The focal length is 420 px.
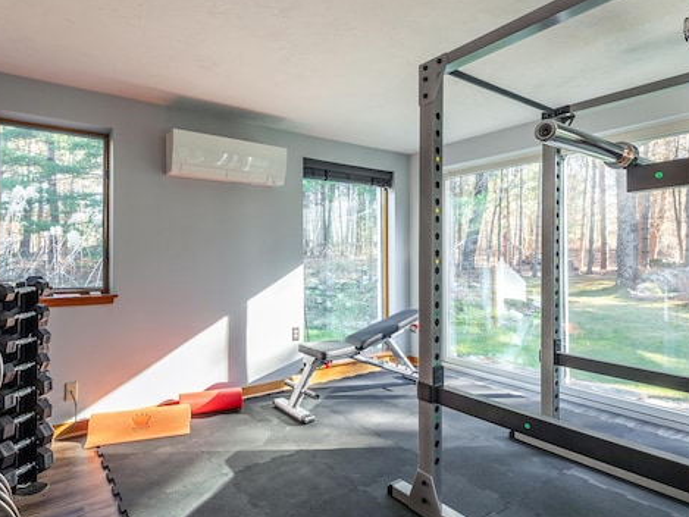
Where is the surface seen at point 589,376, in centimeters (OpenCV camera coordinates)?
(189, 92, 347)

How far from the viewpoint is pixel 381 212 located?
4.54 meters

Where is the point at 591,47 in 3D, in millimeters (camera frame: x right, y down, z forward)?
(1290, -1115, 2298)

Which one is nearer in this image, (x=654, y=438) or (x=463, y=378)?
(x=654, y=438)

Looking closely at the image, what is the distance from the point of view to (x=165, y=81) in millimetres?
2489

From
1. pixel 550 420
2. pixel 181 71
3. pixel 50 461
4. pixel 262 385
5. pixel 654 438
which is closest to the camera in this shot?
pixel 550 420

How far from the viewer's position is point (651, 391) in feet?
10.3

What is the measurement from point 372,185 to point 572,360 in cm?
257

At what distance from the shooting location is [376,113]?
10.7ft

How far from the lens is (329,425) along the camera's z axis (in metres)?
2.89

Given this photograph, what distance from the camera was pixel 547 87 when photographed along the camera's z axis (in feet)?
9.30

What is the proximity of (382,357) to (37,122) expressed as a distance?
11.9 feet

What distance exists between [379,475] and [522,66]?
243 centimetres

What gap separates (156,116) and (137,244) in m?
0.93

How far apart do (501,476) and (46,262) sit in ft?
9.80

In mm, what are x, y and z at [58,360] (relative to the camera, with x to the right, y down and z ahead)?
(-1807, 642, 2500)

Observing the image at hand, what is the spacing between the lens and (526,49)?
2.29 m

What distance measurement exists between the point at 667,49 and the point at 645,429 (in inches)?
91.6

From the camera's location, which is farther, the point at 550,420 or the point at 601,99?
the point at 601,99

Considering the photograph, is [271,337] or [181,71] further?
[271,337]

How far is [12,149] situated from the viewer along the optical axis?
2.45 metres

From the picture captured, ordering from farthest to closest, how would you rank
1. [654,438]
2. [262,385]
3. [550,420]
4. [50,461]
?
1. [262,385]
2. [654,438]
3. [50,461]
4. [550,420]

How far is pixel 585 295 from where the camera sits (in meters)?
3.46
